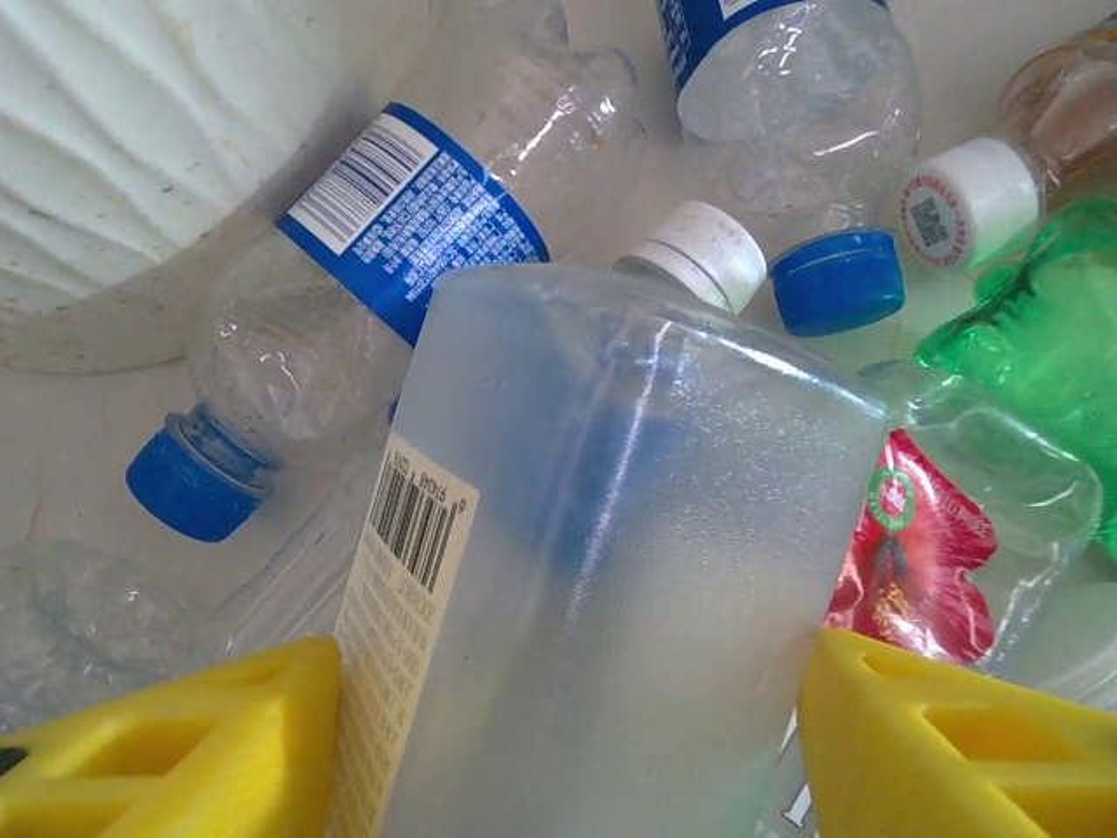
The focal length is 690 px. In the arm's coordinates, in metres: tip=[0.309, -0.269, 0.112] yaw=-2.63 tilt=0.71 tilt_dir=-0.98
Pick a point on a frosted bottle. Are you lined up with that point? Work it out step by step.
Frosted bottle: at (629, 526)
Going straight down, the gripper lands at: (570, 673)
Error right in the image: about 0.008 m
Error up in the image: about 0.018 m
Image right, in the arm's axes = (cos(yaw), sin(yaw)) = (cos(-2.63), sin(-2.63)) = (-0.872, -0.490)
Image up, in the arm's axes = (-sin(yaw), cos(yaw)) = (0.490, -0.872)
Move = error right * image right + error up * image up = 0.008 * (-0.872, -0.490) + 0.018 * (0.490, -0.872) = (0.002, -0.020) m
Goal = tip + move = (0.309, -0.269) + (0.002, -0.020) = (0.311, -0.289) m
Distance to move = sqrt(0.002^2 + (-0.020)^2) = 0.02010 m
Lined up (within 0.02 m)? 0.02010 >= 0.02, so no
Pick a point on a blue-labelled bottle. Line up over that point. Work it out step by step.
Blue-labelled bottle: at (411, 217)
Going straight down, the gripper lands at: (570, 673)
Error right in the image: about -0.037 m
Error up in the image: about 0.092 m
Image right, in the arm's axes = (cos(yaw), sin(yaw)) = (cos(-2.63), sin(-2.63)) = (-0.872, -0.490)
Image up, in the arm's axes = (-sin(yaw), cos(yaw)) = (0.490, -0.872)
Move = error right * image right + error up * image up = -0.037 * (-0.872, -0.490) + 0.092 * (0.490, -0.872) = (0.077, -0.062) m
Goal = tip + move = (0.309, -0.269) + (0.077, -0.062) = (0.386, -0.331) m
Distance to move = sqrt(0.077^2 + (-0.062)^2) = 0.099 m
Lined up already (within 0.02 m)? 0.099 >= 0.02, so no
